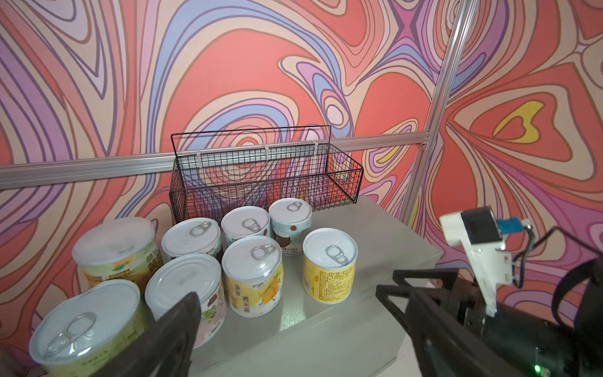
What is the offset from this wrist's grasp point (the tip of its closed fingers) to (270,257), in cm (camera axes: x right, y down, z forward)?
(-4.2, 3.8, 18.0)

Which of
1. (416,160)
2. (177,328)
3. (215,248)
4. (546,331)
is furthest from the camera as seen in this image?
(416,160)

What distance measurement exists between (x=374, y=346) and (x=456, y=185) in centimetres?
54.3

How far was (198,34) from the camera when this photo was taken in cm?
41.4

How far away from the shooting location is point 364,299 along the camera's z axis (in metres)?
0.317

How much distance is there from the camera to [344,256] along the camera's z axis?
0.919 ft

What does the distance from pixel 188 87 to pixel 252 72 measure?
0.139 meters

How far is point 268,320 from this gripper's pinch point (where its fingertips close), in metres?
0.209

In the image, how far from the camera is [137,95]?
410mm

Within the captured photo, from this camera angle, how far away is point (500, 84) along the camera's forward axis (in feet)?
1.828

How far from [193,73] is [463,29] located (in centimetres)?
75.0

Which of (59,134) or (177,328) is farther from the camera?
(59,134)

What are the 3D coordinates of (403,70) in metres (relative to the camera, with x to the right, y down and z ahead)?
(0.299, -0.319, 0.632)

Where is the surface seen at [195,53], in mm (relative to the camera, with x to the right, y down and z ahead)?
(-218, -246, 423)

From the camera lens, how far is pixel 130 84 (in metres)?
0.400

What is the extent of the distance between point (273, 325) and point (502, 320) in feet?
0.775

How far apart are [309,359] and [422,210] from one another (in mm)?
702

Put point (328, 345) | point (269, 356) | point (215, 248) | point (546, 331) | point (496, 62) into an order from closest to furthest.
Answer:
point (546, 331) < point (269, 356) < point (215, 248) < point (328, 345) < point (496, 62)

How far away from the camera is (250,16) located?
43.6cm

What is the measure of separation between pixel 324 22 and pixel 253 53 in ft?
0.610

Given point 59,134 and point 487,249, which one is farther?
point 59,134

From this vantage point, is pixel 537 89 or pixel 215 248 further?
pixel 537 89

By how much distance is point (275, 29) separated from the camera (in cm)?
46.3

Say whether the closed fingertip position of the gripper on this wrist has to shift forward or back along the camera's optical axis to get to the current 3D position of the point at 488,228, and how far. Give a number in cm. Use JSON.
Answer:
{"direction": "forward", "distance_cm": 10.9}

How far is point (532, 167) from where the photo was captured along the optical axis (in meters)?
0.520

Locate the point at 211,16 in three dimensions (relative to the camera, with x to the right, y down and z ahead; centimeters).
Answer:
(-18.1, -30.7, 41.2)

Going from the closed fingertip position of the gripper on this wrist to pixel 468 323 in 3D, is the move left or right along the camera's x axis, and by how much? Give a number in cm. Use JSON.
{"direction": "right", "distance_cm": 14.9}
